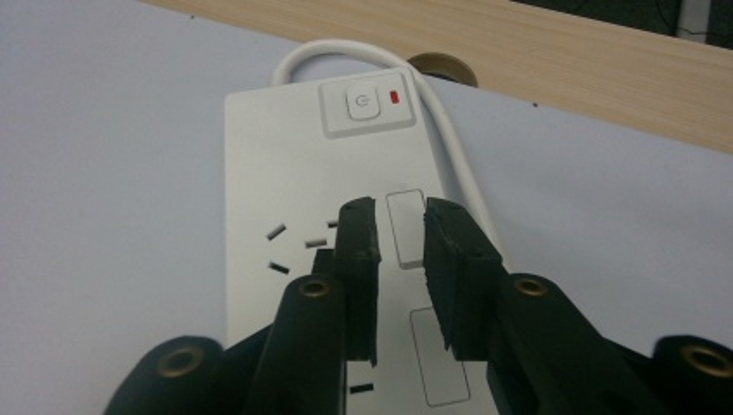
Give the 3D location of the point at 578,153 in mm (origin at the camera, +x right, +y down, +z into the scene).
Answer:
(100, -25, 176)

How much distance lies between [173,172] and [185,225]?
0.030 metres

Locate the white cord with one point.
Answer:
(448, 130)

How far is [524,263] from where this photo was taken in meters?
0.157

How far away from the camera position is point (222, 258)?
6.46 inches

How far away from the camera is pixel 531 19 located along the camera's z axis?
0.794 feet

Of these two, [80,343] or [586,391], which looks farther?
[80,343]

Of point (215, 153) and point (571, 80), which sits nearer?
point (215, 153)

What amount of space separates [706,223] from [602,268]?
0.170 feet

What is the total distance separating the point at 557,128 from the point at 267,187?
0.139 metres

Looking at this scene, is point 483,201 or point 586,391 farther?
point 483,201

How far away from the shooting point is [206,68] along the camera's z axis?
20.6 cm

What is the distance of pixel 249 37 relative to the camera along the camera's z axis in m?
0.213

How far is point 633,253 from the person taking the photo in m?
0.157

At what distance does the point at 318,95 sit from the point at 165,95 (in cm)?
9.4

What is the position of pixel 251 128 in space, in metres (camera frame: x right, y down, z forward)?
(-0.048, -0.033, 0.159)

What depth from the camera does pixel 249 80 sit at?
0.660 feet

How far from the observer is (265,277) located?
0.134 m
